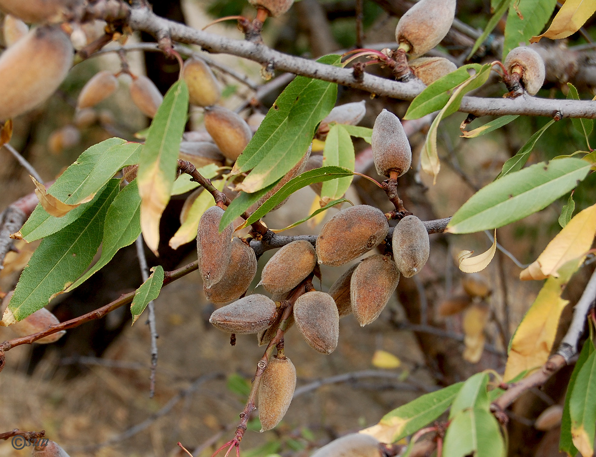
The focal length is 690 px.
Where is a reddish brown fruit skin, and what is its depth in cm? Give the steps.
Location: (276, 391)
Edge pixels: (266, 430), (284, 357)
Size in pixels = √((284 - 266)² + (430 - 357)²) = 75 px
Actual size ≈ 3.5 cm
Depth = focal length · actual size / size in pixels = 690 · 3.5 / 75 = 32.2 cm
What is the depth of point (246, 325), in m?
0.31
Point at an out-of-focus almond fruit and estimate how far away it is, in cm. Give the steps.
Location: (213, 246)
Edge pixels: (210, 287), (214, 206)
Size in pixels = √((214 - 210)² + (287 - 206)²) = 81 px
Actual size ≈ 3.7 cm
Depth = focal length · actual size / size in pixels = 690 · 3.7 / 81 = 31.5 cm
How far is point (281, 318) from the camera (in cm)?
33.5
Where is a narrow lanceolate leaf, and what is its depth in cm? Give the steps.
Location: (161, 160)
Edge pixels: (147, 245), (177, 81)
Size in pixels = √((177 - 147)² + (245 - 81)²) = 167 px
Actual size ≈ 6.4 cm
Depth = focal length · actual size / size in pixels = 690 · 6.4 / 167 = 26.4 cm
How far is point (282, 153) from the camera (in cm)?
32.1
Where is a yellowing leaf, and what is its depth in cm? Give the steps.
Location: (536, 330)
Edge pixels: (508, 381), (561, 276)
Size in pixels = √((561 - 508)² + (381 - 276)²) = 118 px
Actual size ≈ 4.9 cm
Depth = focal length · actual size / size in pixels = 690 · 4.9 / 118 = 28.7 cm
